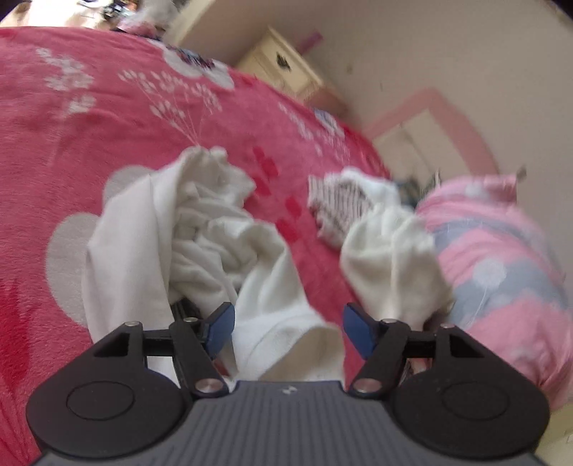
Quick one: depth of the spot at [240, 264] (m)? 0.299
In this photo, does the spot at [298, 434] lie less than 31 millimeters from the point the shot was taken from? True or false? False.
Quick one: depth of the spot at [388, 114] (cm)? 129.2
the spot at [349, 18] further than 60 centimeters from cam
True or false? True.
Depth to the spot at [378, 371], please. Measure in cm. 6.6
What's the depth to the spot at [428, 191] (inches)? 41.0
